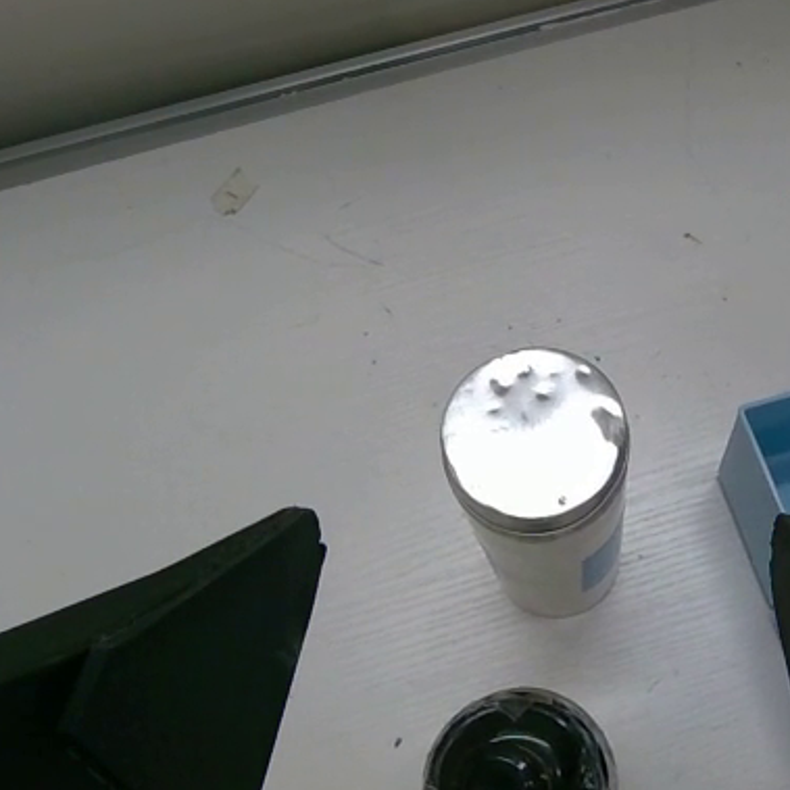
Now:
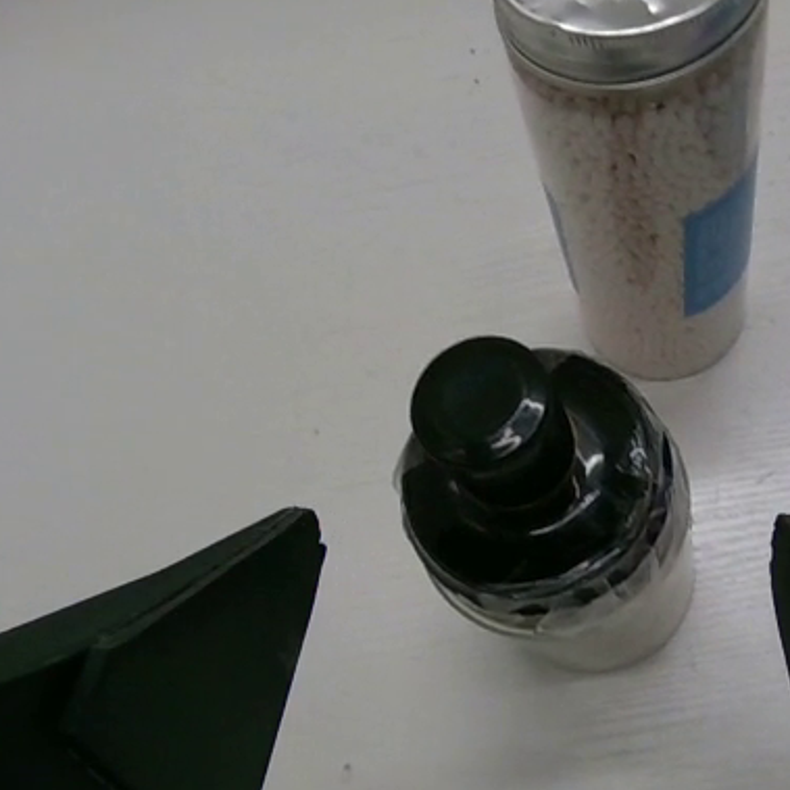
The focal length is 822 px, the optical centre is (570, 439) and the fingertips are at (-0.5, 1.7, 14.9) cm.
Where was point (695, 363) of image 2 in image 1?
[587, 604]
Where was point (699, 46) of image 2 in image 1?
[591, 509]
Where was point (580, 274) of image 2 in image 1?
[506, 578]
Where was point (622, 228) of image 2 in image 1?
[540, 571]
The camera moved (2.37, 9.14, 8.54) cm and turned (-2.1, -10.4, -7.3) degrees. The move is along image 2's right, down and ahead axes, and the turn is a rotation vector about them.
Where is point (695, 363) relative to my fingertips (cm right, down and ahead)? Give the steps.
Match in image 1: (587, 604)
Lens distortion: small
Corrected for the turn = (587, 604) rotated by (2.1, 10.4, 7.3) degrees = (718, 586)
Parallax in y = 586 − 363 = 223 px
Pixels from centre = 586 − 439 = 147 px
Depth = (focal length × move down − pixels from centre × move ahead) ÷ parallax = (822 × 9.14 − 147 × 8.54) ÷ 223 = (7513.08 − 1255.38) ÷ 223 = 6257.7 ÷ 223 = 28.1 cm
Right of the camera = (x − centre x) × depth ÷ focal length = (695 − 570) × 28.1 ÷ 822 = 4.3 cm
Down from the camera = (y − centre y) × depth ÷ focal length = (363 − 439) × 28.1 ÷ 822 = -2.6 cm
Offset = (right, down, depth) − fingertips = (4.3, -2.6, 28.1) − (-0.5, 1.7, 14.9) = (4.8, -4.3, 13.2) cm
Is that point where the fingertips would close? no
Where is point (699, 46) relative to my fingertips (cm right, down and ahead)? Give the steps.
Match in image 1: (591, 509)
Lens distortion: small
Corrected for the turn = (591, 509) rotated by (2.1, 10.4, 7.3) degrees = (735, 492)
Parallax in y = 492 − 46 = 446 px
Pixels from centre = 492 − 439 = 53 px
Depth = (focal length × move down − pixels from centre × move ahead) ÷ parallax = (822 × 9.14 − 53 × 8.54) ÷ 446 = (7513.08 − 452.62) ÷ 446 = 7060.46 ÷ 446 = 15.8 cm
Right of the camera = (x − centre x) × depth ÷ focal length = (699 − 570) × 15.8 ÷ 822 = 2.5 cm
Down from the camera = (y − centre y) × depth ÷ focal length = (46 − 439) × 15.8 ÷ 822 = -7.6 cm
Offset = (right, down, depth) − fingertips = (2.5, -7.6, 15.8) − (-0.5, 1.7, 14.9) = (3.0, -9.3, 0.9) cm
Is that point where the fingertips would close? no
